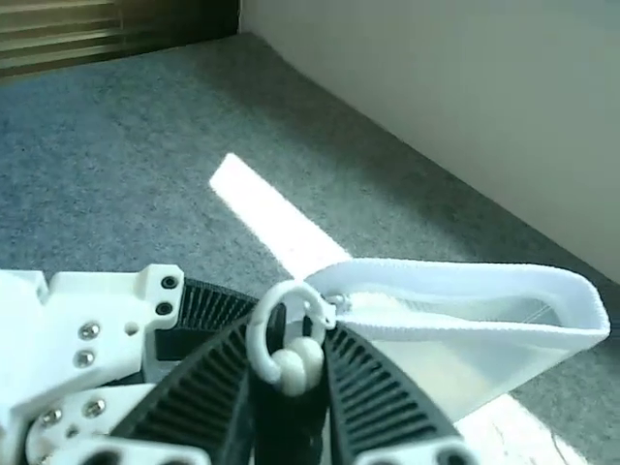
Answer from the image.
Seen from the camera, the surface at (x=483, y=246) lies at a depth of 48 centimeters.
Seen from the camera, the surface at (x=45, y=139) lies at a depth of 50 centimeters.
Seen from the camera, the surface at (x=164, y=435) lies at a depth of 8 centimeters.
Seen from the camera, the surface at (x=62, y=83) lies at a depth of 58 centimeters.
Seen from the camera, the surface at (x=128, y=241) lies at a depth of 41 centimeters.
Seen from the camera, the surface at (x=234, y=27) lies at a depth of 77 centimeters.
